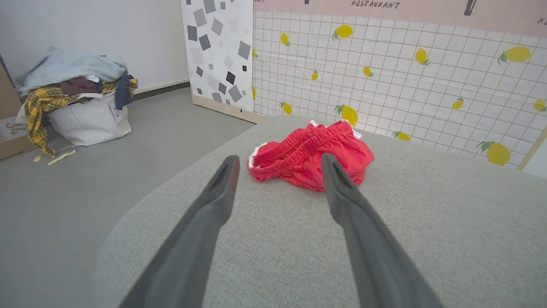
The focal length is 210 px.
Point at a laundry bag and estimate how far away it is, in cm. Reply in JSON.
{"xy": [89, 122], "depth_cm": 102.9}
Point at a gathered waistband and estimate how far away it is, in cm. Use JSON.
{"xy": [299, 143], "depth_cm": 31.6}
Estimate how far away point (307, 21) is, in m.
0.926
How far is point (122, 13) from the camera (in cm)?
134.0
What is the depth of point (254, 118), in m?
1.318
